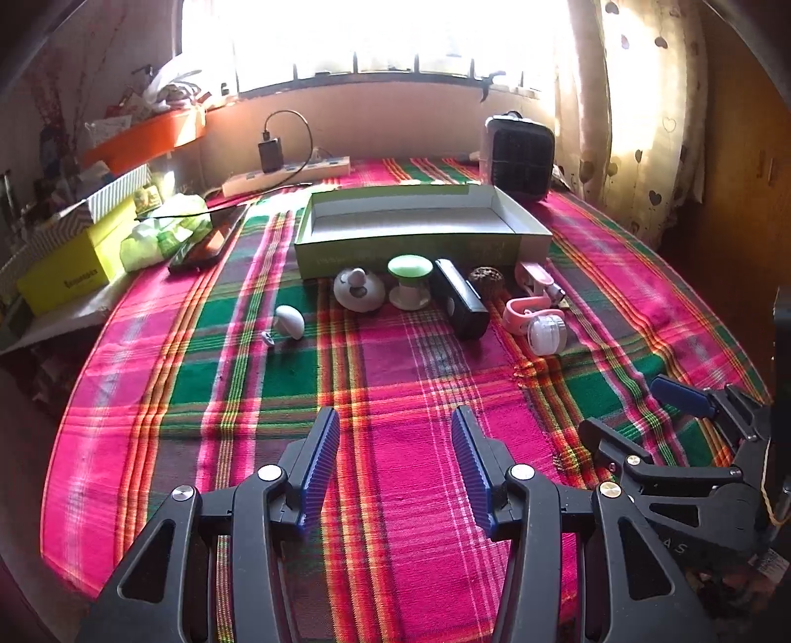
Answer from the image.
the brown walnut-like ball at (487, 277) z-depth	8.8 inches
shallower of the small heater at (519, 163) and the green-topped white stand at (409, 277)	the green-topped white stand
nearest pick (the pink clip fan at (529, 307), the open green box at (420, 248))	the pink clip fan
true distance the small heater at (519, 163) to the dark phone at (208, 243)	17.5 inches
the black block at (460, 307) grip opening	1.0 inches
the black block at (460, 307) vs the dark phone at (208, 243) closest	the black block
